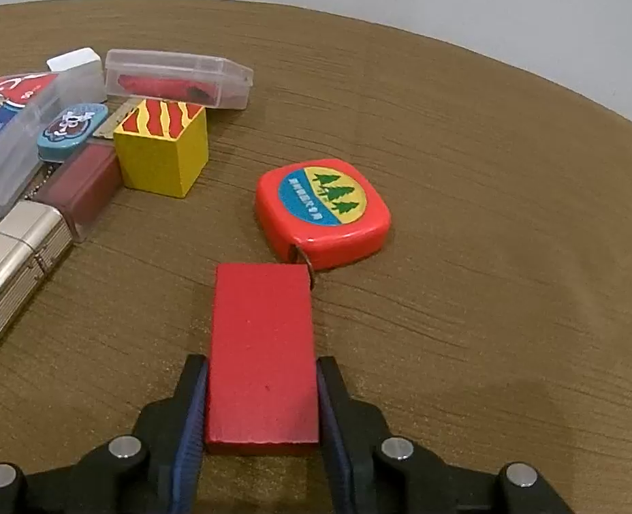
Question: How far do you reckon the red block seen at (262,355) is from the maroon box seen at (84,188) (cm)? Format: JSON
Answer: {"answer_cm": 10.0}

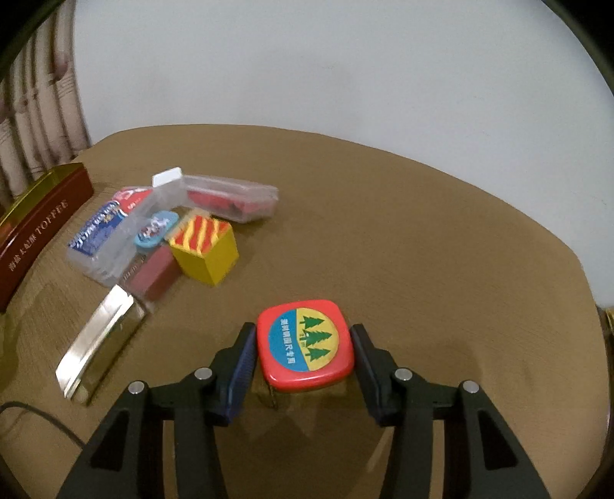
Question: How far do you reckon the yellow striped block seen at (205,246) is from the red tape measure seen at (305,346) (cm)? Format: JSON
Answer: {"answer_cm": 8.7}

